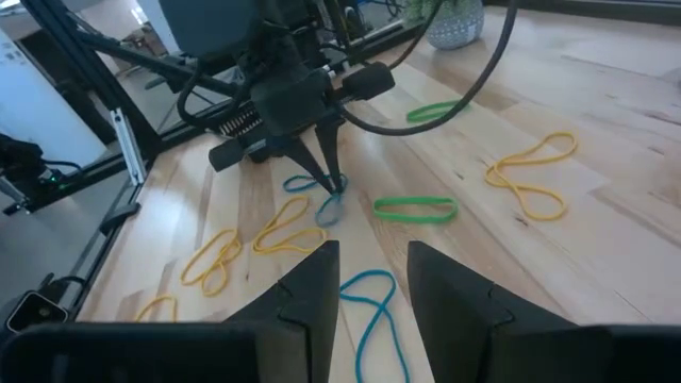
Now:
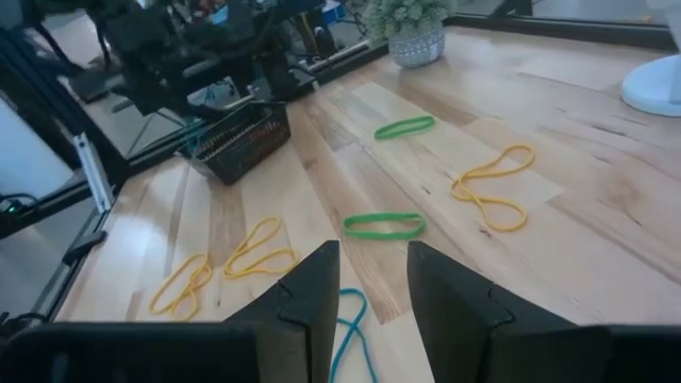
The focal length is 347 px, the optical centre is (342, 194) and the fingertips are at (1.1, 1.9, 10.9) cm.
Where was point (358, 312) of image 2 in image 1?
[387, 293]
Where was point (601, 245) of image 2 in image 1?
[649, 239]
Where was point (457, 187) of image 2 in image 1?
[492, 174]
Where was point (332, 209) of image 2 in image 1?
[362, 191]
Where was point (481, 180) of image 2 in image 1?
[518, 167]
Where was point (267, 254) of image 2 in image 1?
[296, 233]
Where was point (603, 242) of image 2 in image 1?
[652, 236]
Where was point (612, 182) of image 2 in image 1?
[664, 174]
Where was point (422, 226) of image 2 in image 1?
[455, 211]
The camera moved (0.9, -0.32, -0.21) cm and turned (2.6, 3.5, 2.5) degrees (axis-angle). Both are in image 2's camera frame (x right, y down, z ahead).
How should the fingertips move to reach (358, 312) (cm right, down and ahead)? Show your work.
Match in image 1: (387, 293)
Lens distortion: small
Without the rotation = (387, 293) rotated by (-2.6, -3.5, -2.5) degrees = (371, 308)
Shift in x = 371 − 358 = 13 px
Pixels from centre = 371 − 342 = 29 px
Depth = (focal length × move right − pixels from centre × move ahead) ÷ shift = (347 × 0.9 − 29 × (-0.21)) ÷ 13 = (312.3 − (-6.09)) ÷ 13 = 318.39 ÷ 13 = 24.5 cm
Right of the camera = (x − centre x) × depth ÷ focal length = (358 − 342) × 24.5 ÷ 347 = 1.1 cm
Down from the camera = (y − centre y) × depth ÷ focal length = (312 − 194) × 24.5 ÷ 347 = 8.3 cm
From the fingertips = (right, down, depth) − fingertips = (1.1, 8.3, 24.5) − (1.1, 1.9, 10.9) = (0.0, 6.4, 13.6) cm
Between the fingers? no
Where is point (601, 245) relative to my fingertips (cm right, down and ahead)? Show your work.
Match in image 1: (649, 239)
Lens distortion: small
Without the rotation = (649, 239) rotated by (-2.6, -3.5, -2.5) degrees = (617, 240)
Shift in x = 617 − 601 = 16 px
Pixels from centre = 617 − 342 = 275 px
Depth = (focal length × move right − pixels from centre × move ahead) ÷ shift = (347 × 0.9 − 275 × (-0.21)) ÷ 16 = (312.3 − (-57.75)) ÷ 16 = 370.05 ÷ 16 = 23.1 cm
Right of the camera ≈ 17.5 cm
Down from the camera ≈ 3.4 cm
From the fingertips = (right, down, depth) − fingertips = (17.5, 3.4, 23.1) − (1.1, 1.9, 10.9) = (16.4, 1.5, 12.2) cm
Between the fingers? no
